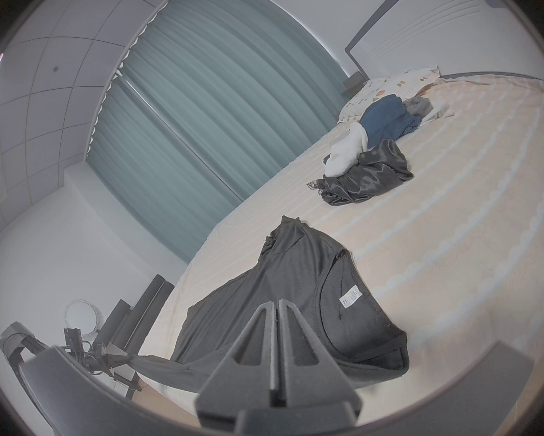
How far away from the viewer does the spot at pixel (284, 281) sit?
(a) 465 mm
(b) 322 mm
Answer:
b
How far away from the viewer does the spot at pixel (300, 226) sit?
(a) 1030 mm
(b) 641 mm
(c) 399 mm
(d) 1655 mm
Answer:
c
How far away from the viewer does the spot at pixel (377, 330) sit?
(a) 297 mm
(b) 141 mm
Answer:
b
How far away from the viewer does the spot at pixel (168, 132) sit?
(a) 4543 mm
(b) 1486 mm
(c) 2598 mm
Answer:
b
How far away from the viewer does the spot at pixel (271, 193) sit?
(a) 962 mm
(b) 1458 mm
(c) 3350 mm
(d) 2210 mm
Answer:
a
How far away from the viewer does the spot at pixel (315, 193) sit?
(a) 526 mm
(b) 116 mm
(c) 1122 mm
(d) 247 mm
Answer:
a
